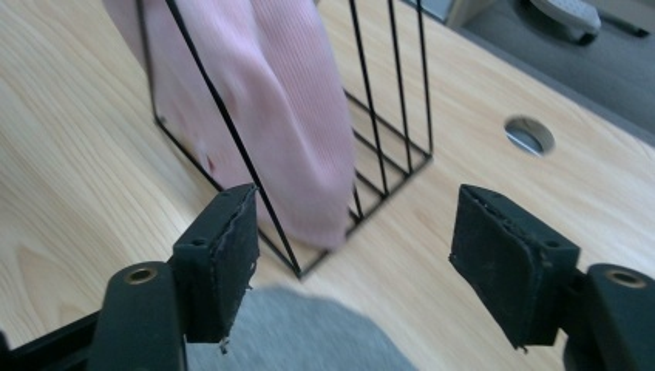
Q: Tell me whether the beanie at x=255, y=99 is closer to the camera than the spot at x=487, y=105.
Options: No | Yes
A: Yes
Q: the camera and the spot at x=64, y=70 more than 0.8 m apart?
Options: No | Yes
A: No
Q: distance from camera to the spot at x=640, y=108?
Options: 0.572 m | 0.848 m | 1.865 m | 1.258 m
A: 1.258 m
Q: Measure the beanie at x=255, y=99 to the spot at x=319, y=285, straight line.
Options: 0.135 m | 0.061 m
A: 0.135 m
Q: Which one is less deep in the scene, the spot at x=476, y=113 or the spot at x=470, y=252?
Options: the spot at x=470, y=252 | the spot at x=476, y=113
A: the spot at x=470, y=252
